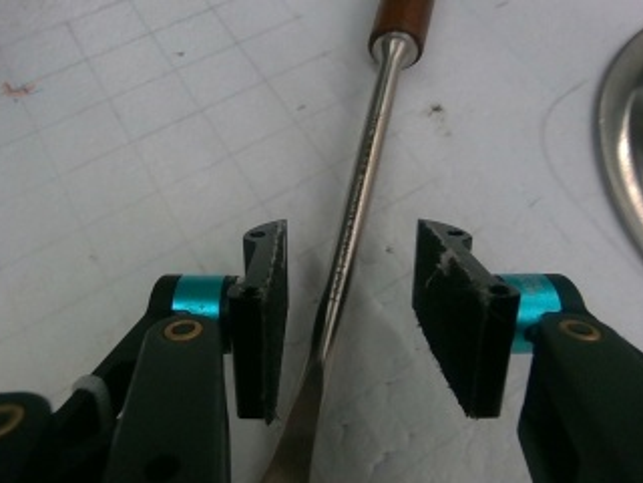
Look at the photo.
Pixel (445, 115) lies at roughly 14.3 centimetres from the camera.
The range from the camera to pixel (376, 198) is 13.1 centimetres.
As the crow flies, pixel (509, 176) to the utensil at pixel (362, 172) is 4.7 centimetres.
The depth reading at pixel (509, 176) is 13.6 centimetres.
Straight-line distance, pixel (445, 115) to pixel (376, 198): 3.9 centimetres.
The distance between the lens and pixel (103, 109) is 13.9 centimetres.
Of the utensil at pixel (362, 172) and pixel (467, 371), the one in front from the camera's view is pixel (467, 371).
